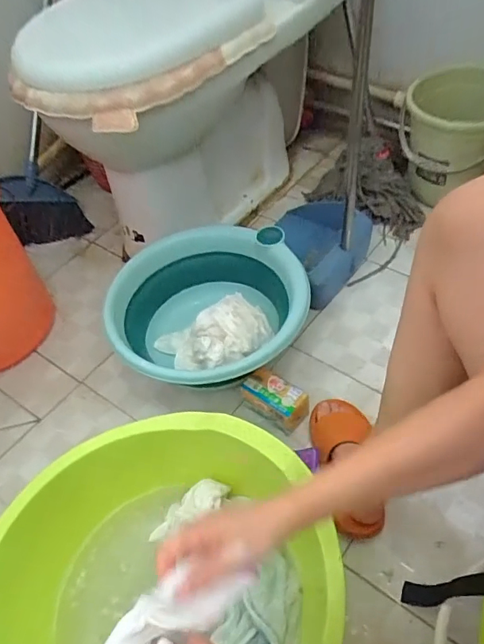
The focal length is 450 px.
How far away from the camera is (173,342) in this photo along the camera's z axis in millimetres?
926

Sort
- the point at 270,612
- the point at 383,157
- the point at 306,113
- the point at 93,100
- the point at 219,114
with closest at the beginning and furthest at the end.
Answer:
the point at 270,612 → the point at 93,100 → the point at 219,114 → the point at 383,157 → the point at 306,113

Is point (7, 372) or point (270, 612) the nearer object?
point (270, 612)

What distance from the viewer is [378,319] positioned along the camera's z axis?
92.9cm

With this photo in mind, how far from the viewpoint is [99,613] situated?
58.4 centimetres

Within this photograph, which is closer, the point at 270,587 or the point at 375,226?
the point at 270,587

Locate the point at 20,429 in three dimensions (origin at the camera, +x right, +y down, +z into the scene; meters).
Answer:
(-0.419, 0.213, 0.871)

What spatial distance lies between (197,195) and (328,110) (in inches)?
24.10

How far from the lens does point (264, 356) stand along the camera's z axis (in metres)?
0.74

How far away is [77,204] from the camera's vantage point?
1.22m

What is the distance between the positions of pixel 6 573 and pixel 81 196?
945mm

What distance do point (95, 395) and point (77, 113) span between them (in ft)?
1.55

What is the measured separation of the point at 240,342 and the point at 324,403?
18.7 cm

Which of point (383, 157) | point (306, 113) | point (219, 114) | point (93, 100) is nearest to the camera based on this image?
point (93, 100)

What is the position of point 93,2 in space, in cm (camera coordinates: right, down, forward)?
(-28.2, -60.9, 104.1)

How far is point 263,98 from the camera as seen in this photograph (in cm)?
100.7

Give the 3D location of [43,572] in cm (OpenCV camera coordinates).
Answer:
(-28.8, 36.7, 62.5)

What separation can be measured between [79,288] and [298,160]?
0.69 metres

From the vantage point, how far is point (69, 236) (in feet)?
4.02

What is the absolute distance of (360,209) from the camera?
3.568ft

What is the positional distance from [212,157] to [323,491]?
2.614 feet

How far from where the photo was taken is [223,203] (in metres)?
1.12

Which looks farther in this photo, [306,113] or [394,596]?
[306,113]
